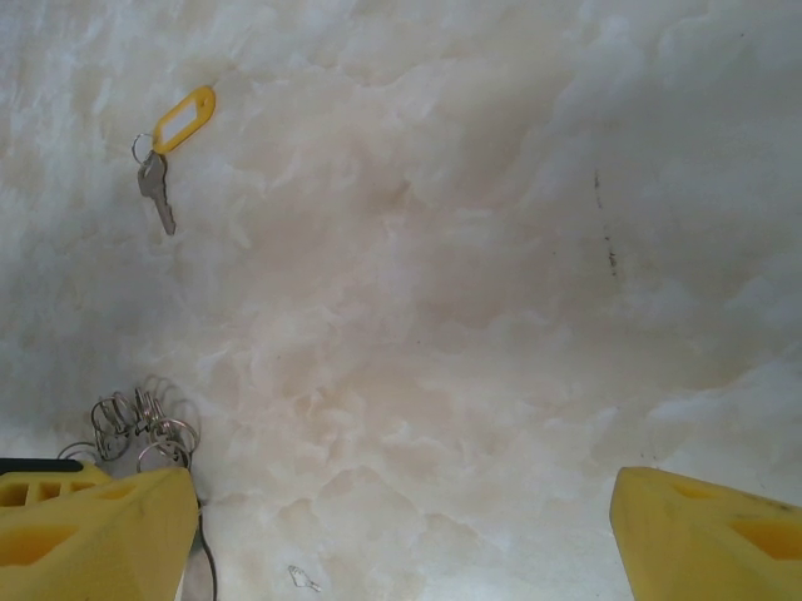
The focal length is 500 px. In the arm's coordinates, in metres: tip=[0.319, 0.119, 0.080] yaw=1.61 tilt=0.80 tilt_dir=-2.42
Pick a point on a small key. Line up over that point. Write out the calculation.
Small key: at (152, 174)
Spot straight below the gripper: (527, 446)
Gap right in the picture ≈ -0.206 m
Gap up in the picture ≈ 0.134 m
Picture right, in the arm's axes = (cos(yaw), sin(yaw)) = (cos(1.61), sin(1.61)) = (-0.039, 0.999)
Picture up, in the arm's axes = (-sin(yaw), cos(yaw)) = (-0.999, -0.039)
Move = gap right * picture right + gap up * picture up = -0.206 * (-0.039, 0.999) + 0.134 * (-0.999, -0.039) = (-0.126, -0.211) m
Target = tip + move = (0.319, 0.119) + (-0.126, -0.211) = (0.193, -0.092) m
Distance to move = sqrt((-0.126)^2 + (-0.211)^2) = 0.246 m
Lined up to begin with (within 0.02 m)? 0.246 >= 0.02, so no
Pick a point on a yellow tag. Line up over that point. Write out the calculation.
Yellow tag: at (193, 112)
Spot straight below the gripper: (527, 446)
Gap right in the picture ≈ -0.170 m
Gap up in the picture ≈ 0.161 m
Picture right, in the arm's axes = (cos(yaw), sin(yaw)) = (cos(1.61), sin(1.61)) = (-0.039, 0.999)
Picture up, in the arm's axes = (-sin(yaw), cos(yaw)) = (-0.999, -0.039)
Move = gap right * picture right + gap up * picture up = -0.170 * (-0.039, 0.999) + 0.161 * (-0.999, -0.039) = (-0.154, -0.176) m
Target = tip + move = (0.319, 0.119) + (-0.154, -0.176) = (0.165, -0.057) m
Distance to move = sqrt((-0.154)^2 + (-0.176)^2) = 0.234 m
Lined up to begin with (within 0.02 m)? 0.234 >= 0.02, so no
